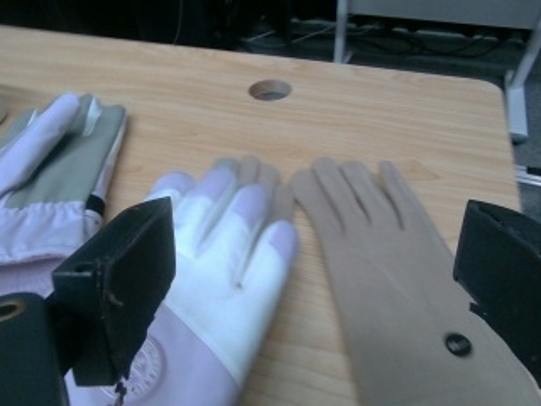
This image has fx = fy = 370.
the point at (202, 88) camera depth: 435 millimeters.
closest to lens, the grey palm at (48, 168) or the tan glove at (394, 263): The tan glove.
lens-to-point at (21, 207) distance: 265 millimeters.
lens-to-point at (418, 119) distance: 369 millimeters.
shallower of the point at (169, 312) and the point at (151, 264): The point at (151, 264).
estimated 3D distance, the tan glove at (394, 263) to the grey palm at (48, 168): 276 millimeters.
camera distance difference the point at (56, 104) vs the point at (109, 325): 255 millimeters.
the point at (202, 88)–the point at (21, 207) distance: 239 millimeters.
